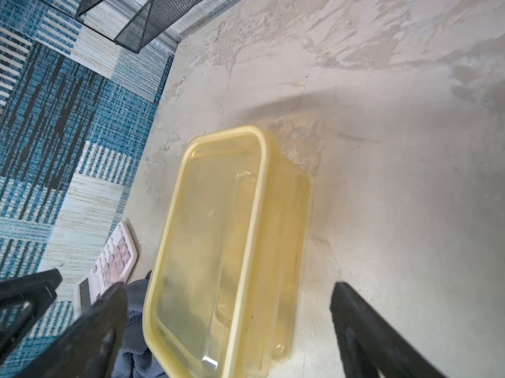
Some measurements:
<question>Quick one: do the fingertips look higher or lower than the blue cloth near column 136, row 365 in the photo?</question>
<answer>higher</answer>
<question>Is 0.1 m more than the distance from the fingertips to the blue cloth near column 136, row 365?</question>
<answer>no</answer>
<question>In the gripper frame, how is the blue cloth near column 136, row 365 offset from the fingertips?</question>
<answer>left by 0.098 m, down by 0.200 m and forward by 0.073 m</answer>
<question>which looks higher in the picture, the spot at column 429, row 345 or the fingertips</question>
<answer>the fingertips</answer>
